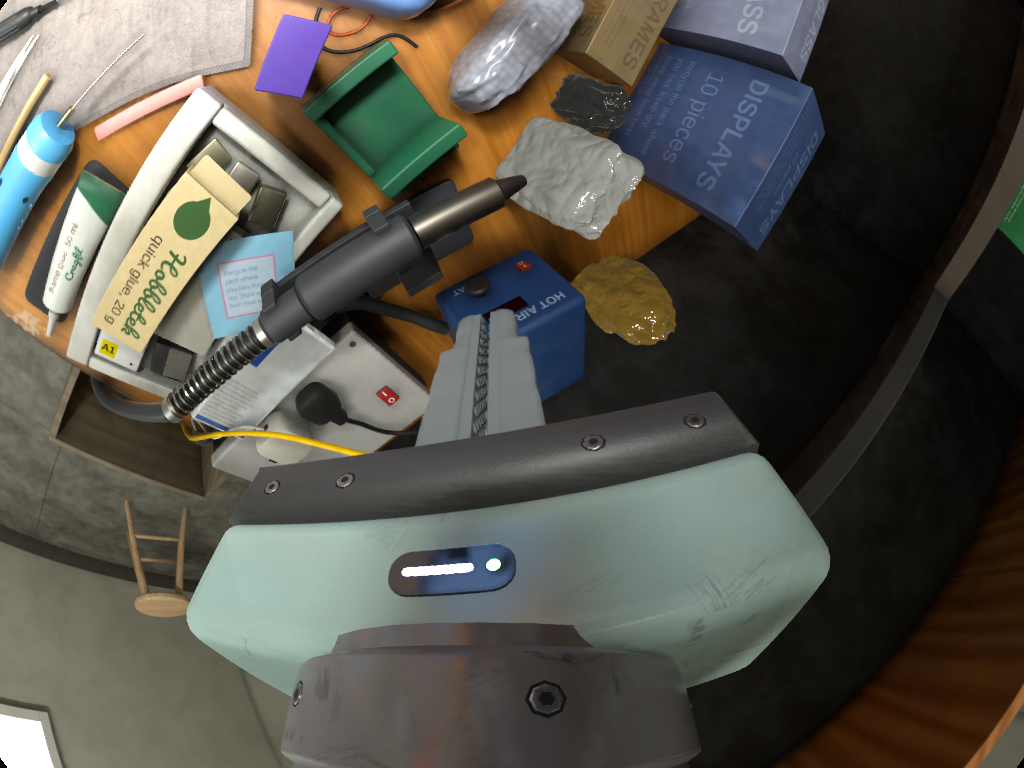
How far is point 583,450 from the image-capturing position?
0.068m

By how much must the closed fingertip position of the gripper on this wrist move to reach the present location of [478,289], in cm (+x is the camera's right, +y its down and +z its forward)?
(-2.0, -6.2, 15.4)

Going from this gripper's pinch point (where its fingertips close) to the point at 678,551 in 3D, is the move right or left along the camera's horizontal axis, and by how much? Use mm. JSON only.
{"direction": "right", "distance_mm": 33}

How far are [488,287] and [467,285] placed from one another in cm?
2.0

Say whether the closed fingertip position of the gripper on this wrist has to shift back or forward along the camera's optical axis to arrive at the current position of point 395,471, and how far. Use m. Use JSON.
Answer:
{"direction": "back", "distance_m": 0.112}

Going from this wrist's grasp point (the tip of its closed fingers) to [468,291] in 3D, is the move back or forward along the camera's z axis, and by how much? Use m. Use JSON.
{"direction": "forward", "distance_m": 0.157}

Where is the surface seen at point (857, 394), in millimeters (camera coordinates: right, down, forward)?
(309, 9, 243)

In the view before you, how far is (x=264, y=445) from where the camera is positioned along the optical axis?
11.27 inches

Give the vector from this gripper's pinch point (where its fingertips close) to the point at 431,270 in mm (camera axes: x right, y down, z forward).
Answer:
(-49, -59, 83)

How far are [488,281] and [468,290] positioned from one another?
20 millimetres

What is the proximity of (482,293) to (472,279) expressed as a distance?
2.0 centimetres

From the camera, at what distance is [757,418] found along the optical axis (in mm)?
356

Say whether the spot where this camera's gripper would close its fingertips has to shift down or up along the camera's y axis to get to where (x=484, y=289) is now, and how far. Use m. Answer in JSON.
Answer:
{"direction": "up", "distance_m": 0.062}

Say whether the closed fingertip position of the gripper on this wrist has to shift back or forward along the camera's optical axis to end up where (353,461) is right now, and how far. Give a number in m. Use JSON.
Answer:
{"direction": "back", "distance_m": 0.107}

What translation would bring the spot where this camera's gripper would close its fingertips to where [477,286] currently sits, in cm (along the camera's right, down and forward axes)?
(-2.1, -6.5, 15.6)

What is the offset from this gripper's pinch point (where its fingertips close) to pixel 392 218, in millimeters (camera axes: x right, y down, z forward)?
(-59, -72, 16)

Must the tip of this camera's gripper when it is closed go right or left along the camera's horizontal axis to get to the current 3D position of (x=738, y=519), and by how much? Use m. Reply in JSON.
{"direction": "right", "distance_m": 0.043}

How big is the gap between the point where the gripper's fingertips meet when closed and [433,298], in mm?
211

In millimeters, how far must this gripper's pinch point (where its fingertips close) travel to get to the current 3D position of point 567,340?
195

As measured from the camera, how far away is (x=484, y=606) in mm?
44
